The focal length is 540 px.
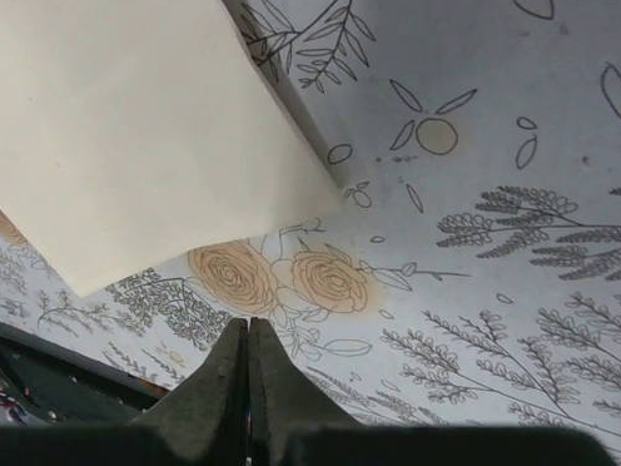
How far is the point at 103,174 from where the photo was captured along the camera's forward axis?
186 millimetres

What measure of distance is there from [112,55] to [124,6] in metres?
0.017

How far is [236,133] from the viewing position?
149 mm

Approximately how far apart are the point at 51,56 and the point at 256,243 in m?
0.086

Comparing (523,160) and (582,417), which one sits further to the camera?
(582,417)

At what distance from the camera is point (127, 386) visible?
1.117 ft

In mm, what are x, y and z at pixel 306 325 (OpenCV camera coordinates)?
(-2, 33, 194)

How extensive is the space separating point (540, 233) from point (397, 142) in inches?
1.51

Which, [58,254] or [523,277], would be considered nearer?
[523,277]

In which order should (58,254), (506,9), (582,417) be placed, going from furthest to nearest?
1. (58,254)
2. (582,417)
3. (506,9)

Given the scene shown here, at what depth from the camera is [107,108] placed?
0.165 meters

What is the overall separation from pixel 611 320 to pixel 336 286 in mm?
74

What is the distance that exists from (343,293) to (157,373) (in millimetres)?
161

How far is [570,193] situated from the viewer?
120 mm

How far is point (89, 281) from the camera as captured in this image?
23.5 centimetres

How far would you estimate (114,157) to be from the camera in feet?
0.584

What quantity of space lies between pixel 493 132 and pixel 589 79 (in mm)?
20

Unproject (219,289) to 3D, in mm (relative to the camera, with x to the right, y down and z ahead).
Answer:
(-36, 22, 207)

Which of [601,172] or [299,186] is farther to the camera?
[299,186]

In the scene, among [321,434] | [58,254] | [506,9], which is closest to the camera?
[321,434]

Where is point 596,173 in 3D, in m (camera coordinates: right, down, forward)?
(0.057, -0.012, 0.115)

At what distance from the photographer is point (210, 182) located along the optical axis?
0.165m

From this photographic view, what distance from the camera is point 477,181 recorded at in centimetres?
12.8
